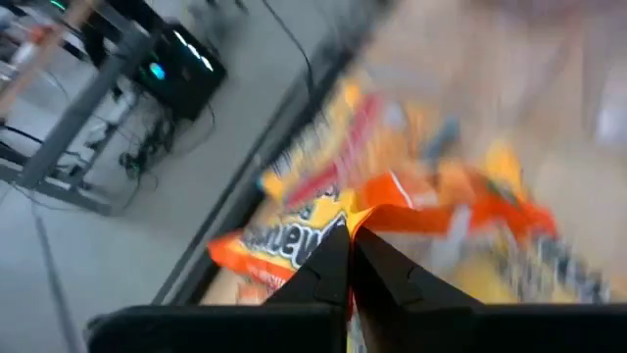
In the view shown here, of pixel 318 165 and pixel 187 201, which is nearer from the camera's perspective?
pixel 318 165

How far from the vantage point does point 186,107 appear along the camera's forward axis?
202.7 centimetres

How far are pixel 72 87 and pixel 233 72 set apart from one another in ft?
3.80

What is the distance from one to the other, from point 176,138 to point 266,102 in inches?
30.52

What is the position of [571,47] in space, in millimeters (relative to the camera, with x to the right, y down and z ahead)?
(188, -98, 231)

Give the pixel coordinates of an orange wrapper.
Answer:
(430,212)

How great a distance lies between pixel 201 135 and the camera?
2032 mm

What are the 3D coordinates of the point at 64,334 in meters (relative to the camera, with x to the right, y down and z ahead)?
(-1.473, 0.904, 1.834)

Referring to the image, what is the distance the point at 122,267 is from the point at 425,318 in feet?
7.12

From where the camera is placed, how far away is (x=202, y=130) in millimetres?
2057

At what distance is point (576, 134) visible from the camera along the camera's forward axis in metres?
0.20

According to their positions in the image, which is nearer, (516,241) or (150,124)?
(516,241)

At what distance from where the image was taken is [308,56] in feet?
5.97

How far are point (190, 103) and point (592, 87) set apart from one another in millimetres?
2124

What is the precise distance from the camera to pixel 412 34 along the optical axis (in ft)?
1.07

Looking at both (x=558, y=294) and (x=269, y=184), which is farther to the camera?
(x=269, y=184)

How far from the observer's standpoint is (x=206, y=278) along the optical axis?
0.30m

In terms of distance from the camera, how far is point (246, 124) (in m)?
1.83
